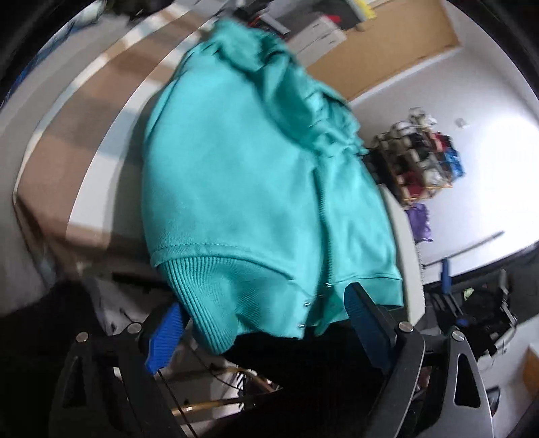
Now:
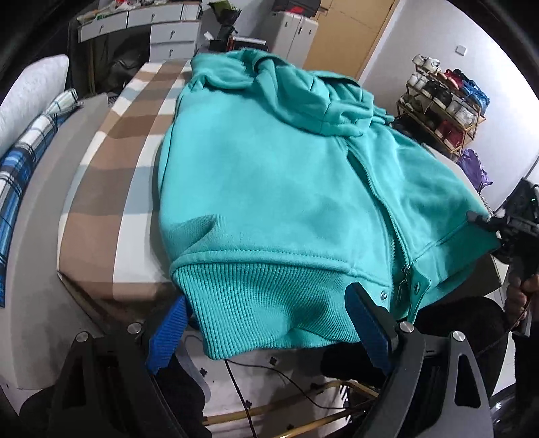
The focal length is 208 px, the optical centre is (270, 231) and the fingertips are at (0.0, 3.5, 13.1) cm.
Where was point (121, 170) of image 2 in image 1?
[107, 105]
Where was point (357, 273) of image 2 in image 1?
[292, 279]
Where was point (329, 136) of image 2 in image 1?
[305, 147]
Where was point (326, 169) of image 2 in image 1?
[290, 178]
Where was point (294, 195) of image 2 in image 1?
[256, 193]
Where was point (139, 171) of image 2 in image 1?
[124, 114]
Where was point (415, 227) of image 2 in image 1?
[348, 255]
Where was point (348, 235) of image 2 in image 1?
[291, 243]
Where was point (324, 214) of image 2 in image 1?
[275, 220]
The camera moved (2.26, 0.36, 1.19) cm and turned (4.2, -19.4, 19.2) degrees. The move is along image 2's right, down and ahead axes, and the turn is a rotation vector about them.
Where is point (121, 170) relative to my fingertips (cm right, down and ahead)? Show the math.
In image 1: (107, 105)
Lens distortion: too large to triangulate
Depth by eye: about 17.1 cm
Right of the camera: about -15.8 cm
Down from the camera: about -6.4 cm
From the fingertips = (right, down, depth) - fingertips = (-15.8, -6.4, 17.1) - (0.0, 3.5, 13.1) = (-15.8, -9.9, 4.0) cm
If I closed now, would that point be between the fingertips? no
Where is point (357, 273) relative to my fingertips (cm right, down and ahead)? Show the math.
In image 1: (292, 279)
Lens distortion: too large to triangulate
Depth by eye: about 14.8 cm
Right of the camera: about 6.7 cm
Down from the camera: about 3.2 cm
From the fingertips = (right, down, depth) - fingertips = (6.7, 3.2, 14.8) - (0.0, 3.5, 13.1) = (6.7, -0.3, 1.7) cm
If I closed now, would that point be between the fingertips? no
